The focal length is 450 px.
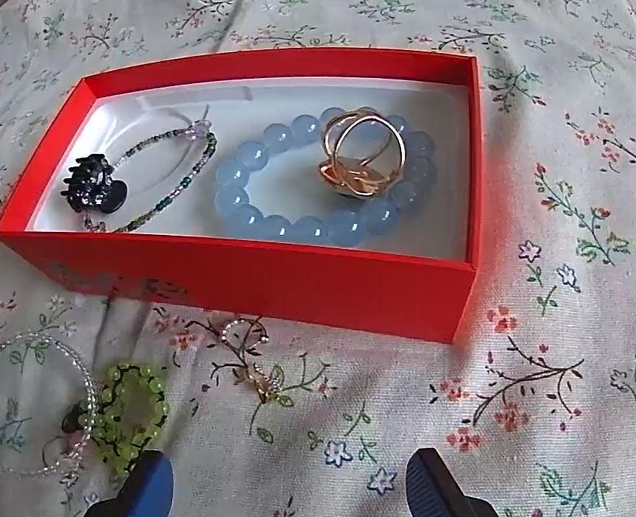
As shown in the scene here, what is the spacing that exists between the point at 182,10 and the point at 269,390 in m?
0.329

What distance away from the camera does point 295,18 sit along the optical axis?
0.292 metres

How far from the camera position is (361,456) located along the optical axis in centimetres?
14.1

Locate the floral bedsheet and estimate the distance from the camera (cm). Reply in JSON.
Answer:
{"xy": [620, 339], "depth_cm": 14.6}

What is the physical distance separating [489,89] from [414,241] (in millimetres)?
135

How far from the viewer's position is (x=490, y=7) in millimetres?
280

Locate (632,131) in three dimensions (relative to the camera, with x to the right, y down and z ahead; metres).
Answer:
(0.165, -0.075, 0.192)

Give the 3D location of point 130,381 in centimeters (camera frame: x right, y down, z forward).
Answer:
(-7.7, 4.9, 17.1)

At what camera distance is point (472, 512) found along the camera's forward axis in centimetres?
8.1

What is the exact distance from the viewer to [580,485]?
12.2cm

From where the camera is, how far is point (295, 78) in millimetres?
177

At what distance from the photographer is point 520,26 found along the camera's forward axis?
0.264 m

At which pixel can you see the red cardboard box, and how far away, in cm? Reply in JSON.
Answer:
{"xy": [245, 273], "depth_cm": 14.2}

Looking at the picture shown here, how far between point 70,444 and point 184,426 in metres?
0.063

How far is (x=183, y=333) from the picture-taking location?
173 mm

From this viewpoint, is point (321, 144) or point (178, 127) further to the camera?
point (178, 127)

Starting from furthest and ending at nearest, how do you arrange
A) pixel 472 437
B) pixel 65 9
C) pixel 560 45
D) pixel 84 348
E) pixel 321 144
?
pixel 65 9 > pixel 560 45 > pixel 84 348 > pixel 321 144 > pixel 472 437

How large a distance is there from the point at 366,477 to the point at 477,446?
0.131 feet

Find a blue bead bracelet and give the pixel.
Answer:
[289,192]

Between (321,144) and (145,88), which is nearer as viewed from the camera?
(321,144)
